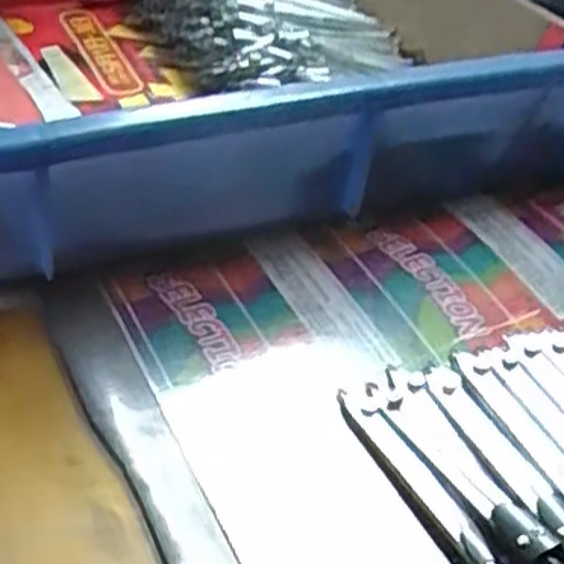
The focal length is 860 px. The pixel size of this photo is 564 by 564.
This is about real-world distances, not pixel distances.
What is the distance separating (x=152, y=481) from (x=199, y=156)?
0.445ft

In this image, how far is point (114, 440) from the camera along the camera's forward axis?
11.98 inches

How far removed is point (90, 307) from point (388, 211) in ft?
0.52

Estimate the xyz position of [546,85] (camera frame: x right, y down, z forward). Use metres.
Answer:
(0.122, -0.090, 0.421)

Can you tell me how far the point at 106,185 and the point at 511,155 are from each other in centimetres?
21.4

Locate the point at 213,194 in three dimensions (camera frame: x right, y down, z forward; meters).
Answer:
(-0.030, -0.037, 0.377)

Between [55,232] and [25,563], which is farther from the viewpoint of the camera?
[55,232]

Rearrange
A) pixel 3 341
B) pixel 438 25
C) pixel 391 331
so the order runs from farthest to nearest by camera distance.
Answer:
1. pixel 438 25
2. pixel 391 331
3. pixel 3 341

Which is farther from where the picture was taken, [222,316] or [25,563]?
[222,316]

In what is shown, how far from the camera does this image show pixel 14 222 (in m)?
0.34

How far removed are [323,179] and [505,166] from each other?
10.5 cm

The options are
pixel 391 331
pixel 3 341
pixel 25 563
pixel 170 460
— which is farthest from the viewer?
pixel 391 331

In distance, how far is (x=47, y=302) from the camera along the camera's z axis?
360 millimetres

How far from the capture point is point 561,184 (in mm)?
470

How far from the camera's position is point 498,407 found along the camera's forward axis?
0.33 m

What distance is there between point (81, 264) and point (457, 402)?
0.548 ft

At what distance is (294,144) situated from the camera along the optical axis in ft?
1.24

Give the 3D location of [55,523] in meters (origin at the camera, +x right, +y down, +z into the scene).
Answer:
(-0.075, 0.080, 0.275)

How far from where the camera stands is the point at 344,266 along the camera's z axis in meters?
0.40

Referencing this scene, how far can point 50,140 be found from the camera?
31.4 centimetres

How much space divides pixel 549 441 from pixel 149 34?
35.6cm

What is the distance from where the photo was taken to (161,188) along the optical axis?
358 mm

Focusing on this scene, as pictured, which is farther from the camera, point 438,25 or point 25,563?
point 438,25
